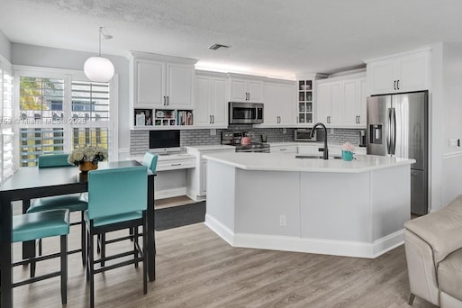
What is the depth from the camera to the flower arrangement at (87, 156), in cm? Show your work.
Opposite edges: (67, 158), (107, 152)
Actual size across the line of sight ≈ 37.5 cm
Apparent size = sqrt((107 - 67)^2 + (158 - 152)^2) = 40 px
Focal length ≈ 290 px
Distance = focal length * actual size / apparent size = 290 * 37.5 / 40 = 271.9 cm
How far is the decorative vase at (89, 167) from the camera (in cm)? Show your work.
Opposite edges: (78, 166), (98, 166)
Actual size across the line of sight ≈ 18.8 cm
Apparent size = 98 - 78 = 20 px
Distance = focal length * actual size / apparent size = 290 * 18.8 / 20 = 272.6 cm
